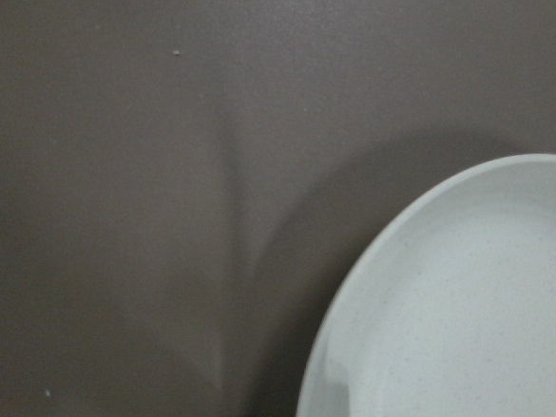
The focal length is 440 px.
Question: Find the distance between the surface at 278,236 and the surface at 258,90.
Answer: About 5.3 cm, straight-line.

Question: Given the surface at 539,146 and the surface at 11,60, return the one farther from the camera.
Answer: The surface at 539,146 lies farther out.

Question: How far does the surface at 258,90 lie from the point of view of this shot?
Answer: The camera is 15.7 cm from the surface at 258,90.

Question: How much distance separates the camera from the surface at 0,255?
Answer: Looks like 13.1 cm.

